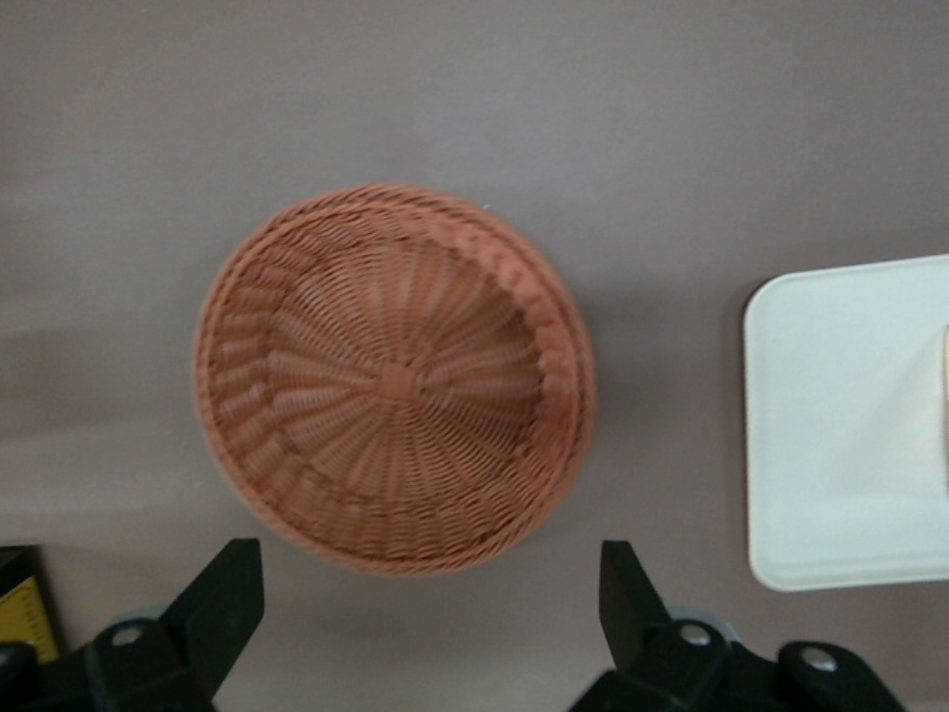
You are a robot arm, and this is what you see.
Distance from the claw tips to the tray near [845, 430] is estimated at 419 millimeters.
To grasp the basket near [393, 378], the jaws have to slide left.
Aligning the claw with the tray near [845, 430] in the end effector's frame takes 305 millimeters to the right and 49 millimeters down.
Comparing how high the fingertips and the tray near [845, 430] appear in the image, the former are lower.
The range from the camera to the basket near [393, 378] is 453 millimeters.
